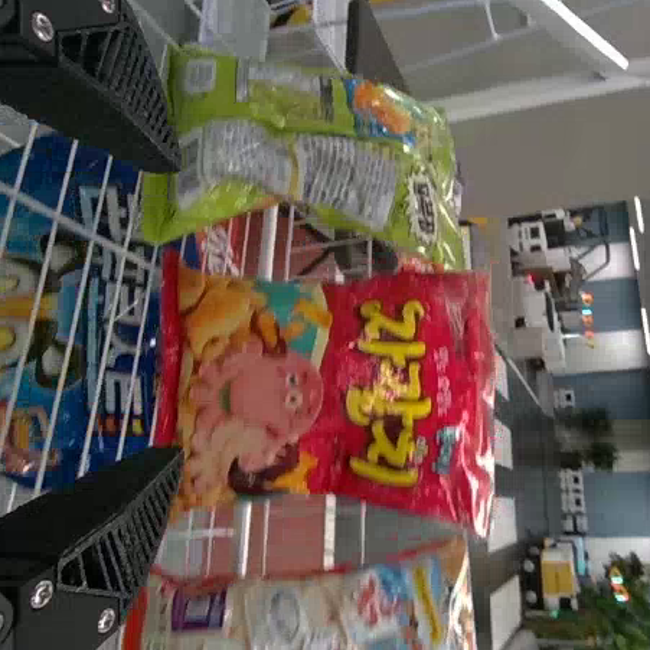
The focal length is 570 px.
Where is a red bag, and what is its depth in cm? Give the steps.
Position in the image: (350, 389)
Edge pixels: (164, 381), (491, 405)
Span in pixels = √((491 − 164)² + (405 − 381)²) = 328 px
Physical span ≈ 21.1 cm
Depth = focal length × physical span / span in pixels = 570 × 21.1 / 328 = 36.7 cm
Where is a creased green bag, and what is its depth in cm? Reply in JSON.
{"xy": [335, 143], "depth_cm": 36.1}
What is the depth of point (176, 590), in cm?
30.8
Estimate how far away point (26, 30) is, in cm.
9.4
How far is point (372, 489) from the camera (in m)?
0.350
